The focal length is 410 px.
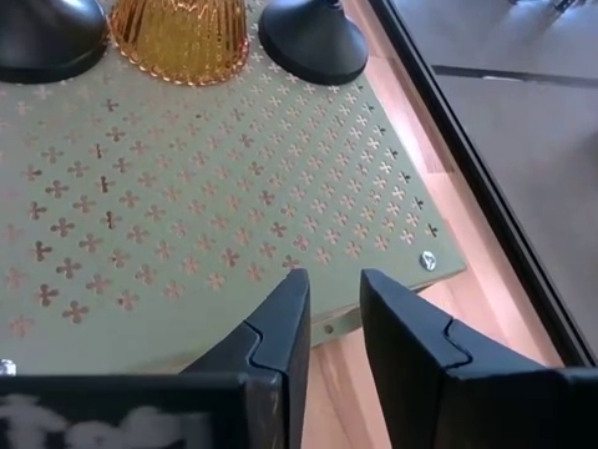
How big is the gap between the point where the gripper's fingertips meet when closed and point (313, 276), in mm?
62

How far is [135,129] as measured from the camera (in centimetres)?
17.5

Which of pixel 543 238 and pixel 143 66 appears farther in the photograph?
pixel 543 238

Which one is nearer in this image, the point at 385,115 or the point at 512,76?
the point at 385,115

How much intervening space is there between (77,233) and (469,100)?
2235 mm

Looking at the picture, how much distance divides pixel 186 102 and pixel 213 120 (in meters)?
0.015

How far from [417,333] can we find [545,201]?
7.050ft

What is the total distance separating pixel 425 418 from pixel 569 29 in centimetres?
376.9

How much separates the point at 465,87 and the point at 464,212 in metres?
1.966

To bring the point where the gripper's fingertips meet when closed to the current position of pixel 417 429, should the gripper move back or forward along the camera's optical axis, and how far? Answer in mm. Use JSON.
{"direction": "back", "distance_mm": 38}

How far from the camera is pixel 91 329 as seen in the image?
134 mm

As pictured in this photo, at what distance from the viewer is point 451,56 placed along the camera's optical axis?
7.282 feet

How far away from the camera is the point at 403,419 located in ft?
0.255

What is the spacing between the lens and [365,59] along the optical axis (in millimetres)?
242

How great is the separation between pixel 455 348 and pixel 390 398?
2.5 cm

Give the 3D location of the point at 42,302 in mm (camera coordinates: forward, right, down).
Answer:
(133, -84, 25)

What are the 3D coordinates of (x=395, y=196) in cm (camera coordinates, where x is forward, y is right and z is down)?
(20.8, 5.0, -1.4)

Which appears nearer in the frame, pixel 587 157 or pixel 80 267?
pixel 80 267

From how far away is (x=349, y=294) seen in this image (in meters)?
0.173

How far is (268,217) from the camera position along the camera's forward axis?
17.7 cm

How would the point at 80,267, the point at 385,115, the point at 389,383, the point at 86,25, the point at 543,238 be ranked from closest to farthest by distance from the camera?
the point at 389,383, the point at 80,267, the point at 86,25, the point at 385,115, the point at 543,238

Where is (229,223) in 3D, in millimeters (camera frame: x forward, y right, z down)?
(169, -29, 0)

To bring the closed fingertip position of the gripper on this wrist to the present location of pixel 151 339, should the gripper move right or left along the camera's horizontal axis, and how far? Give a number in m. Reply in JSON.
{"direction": "left", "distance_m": 0.063}

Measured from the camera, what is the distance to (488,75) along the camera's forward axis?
225.4cm

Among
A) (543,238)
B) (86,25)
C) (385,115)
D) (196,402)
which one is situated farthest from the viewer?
(543,238)

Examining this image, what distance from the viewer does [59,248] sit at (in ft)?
0.467

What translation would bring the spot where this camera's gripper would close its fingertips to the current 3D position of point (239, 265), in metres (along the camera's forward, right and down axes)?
(0.053, -0.036, -0.002)
